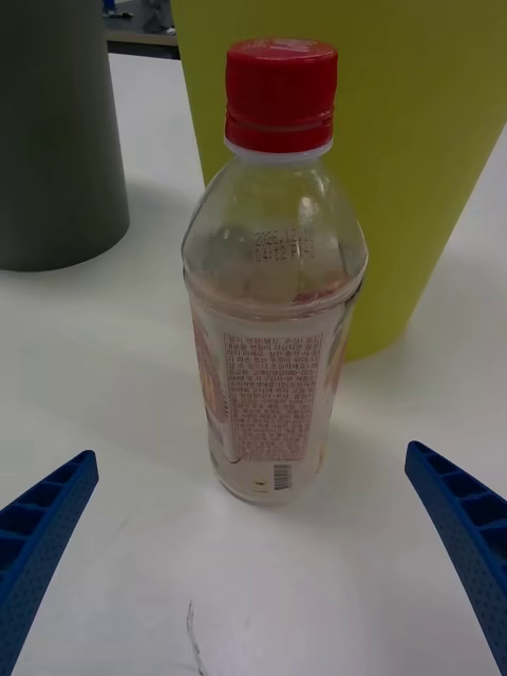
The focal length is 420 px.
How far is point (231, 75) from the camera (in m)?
0.11
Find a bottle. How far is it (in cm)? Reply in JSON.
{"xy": [274, 268], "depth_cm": 12.7}
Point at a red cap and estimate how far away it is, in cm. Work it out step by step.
Pixel: (271, 95)
Edges: (280, 152), (282, 39)
Apparent size = sqrt((282 - 280)^2 + (152 - 39)^2) = 113 px
Real size: about 3.1 cm
Depth = focal length * real size / apparent size = 420 * 3.1 / 113 = 11.5 cm
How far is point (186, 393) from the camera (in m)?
0.29
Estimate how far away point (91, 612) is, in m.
0.19
